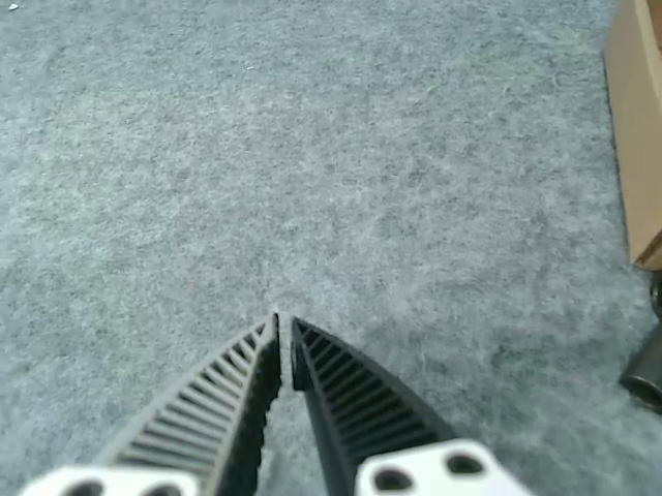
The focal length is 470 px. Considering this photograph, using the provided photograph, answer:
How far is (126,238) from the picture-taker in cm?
21.3

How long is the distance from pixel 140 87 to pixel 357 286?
174 mm

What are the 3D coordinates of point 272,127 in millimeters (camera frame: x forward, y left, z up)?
(232, 29, 62)

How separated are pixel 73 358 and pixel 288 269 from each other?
0.09m

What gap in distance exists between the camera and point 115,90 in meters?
0.26

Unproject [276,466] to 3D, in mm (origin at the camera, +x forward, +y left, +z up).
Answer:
(166, 19, -76)

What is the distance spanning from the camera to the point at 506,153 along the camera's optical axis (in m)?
0.21

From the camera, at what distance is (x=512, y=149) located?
21.2 centimetres

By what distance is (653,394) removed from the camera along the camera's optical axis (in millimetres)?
154

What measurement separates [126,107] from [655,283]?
0.26 metres

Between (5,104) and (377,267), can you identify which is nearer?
(377,267)

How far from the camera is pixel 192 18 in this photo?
0.28 metres

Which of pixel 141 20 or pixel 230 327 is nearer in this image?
pixel 230 327

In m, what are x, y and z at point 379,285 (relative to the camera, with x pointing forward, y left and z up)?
(0.189, -0.020, -0.014)

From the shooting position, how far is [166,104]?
0.825ft

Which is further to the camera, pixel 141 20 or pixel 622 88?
pixel 141 20

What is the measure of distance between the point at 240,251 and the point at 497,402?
11.7 cm

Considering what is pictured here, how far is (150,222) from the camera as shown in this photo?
0.21m

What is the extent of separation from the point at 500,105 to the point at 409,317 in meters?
0.12

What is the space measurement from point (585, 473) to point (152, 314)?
17.0 centimetres

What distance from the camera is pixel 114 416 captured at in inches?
7.00
